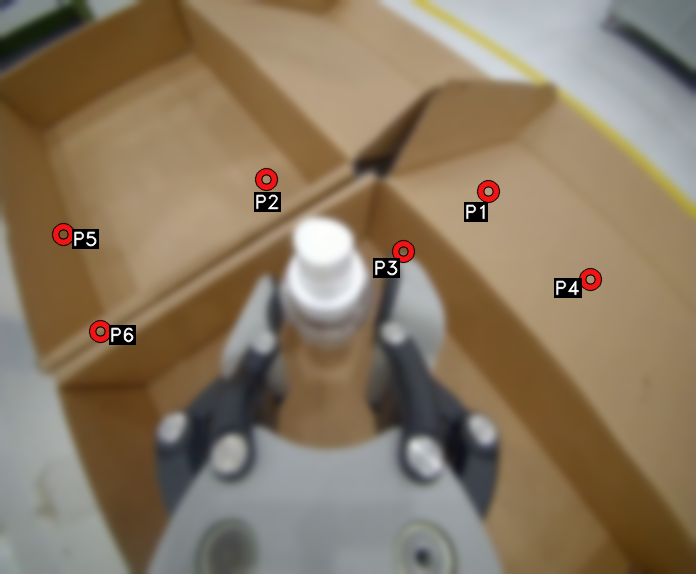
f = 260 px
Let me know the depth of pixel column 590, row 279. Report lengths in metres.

The estimated depth of pixel column 590, row 279 from the camera is 0.168 metres.

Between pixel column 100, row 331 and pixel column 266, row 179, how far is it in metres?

The 3D distance between pixel column 266, row 179 and pixel column 100, row 331 comes to 0.171 metres.

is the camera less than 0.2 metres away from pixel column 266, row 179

no

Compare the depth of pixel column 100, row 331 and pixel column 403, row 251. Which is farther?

Measured from the camera, the farther of pixel column 100, row 331 and pixel column 403, row 251 is pixel column 403, row 251.

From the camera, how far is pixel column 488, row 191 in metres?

The estimated depth of pixel column 488, row 191 from the camera is 0.185 metres.

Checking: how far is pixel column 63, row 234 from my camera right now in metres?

The estimated depth of pixel column 63, row 234 from the camera is 0.210 metres.

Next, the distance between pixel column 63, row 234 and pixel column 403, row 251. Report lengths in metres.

Pixel column 63, row 234 and pixel column 403, row 251 sit about 0.284 metres from each other.

